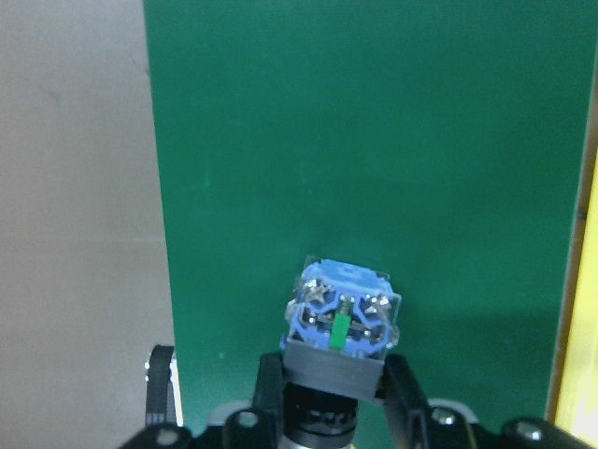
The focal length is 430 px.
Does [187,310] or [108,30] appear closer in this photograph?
[187,310]

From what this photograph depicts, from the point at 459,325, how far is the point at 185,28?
0.15 meters

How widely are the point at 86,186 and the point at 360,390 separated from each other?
0.599ft

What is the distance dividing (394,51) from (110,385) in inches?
9.79

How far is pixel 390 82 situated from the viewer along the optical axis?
14.8 centimetres

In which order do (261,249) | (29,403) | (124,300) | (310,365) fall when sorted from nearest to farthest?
1. (310,365)
2. (261,249)
3. (124,300)
4. (29,403)

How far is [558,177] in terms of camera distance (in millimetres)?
153

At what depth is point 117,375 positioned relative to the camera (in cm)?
26.3

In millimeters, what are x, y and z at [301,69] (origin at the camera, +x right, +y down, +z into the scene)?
(-1, -52, 148)

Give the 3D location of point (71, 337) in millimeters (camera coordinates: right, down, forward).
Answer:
(-140, 69, 258)

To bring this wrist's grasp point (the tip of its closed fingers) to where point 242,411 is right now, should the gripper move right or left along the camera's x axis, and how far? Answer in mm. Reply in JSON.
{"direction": "left", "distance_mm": 27}

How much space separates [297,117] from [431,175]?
5.2cm

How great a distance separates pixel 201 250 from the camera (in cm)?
16.5

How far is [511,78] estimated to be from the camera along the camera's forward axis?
0.15m

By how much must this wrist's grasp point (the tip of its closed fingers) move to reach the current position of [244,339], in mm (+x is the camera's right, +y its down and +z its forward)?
(-35, -13, 14)

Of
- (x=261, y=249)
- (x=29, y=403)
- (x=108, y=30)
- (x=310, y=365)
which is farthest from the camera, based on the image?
(x=29, y=403)

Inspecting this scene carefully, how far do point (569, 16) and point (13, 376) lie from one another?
0.34 meters

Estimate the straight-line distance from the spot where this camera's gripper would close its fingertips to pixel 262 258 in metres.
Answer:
0.05

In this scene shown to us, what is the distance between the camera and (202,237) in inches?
6.43

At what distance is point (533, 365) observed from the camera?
0.17m

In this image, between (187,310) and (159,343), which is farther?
(159,343)

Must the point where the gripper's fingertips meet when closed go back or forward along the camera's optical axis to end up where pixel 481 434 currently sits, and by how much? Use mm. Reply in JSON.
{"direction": "back", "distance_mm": 47}

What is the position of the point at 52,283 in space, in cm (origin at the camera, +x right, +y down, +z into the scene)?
(-14.6, 3.6, 25.0)

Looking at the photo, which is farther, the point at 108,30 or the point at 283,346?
the point at 108,30

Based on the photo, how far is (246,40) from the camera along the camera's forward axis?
0.479ft

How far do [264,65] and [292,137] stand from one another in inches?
1.01

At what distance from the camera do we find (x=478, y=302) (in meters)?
0.17
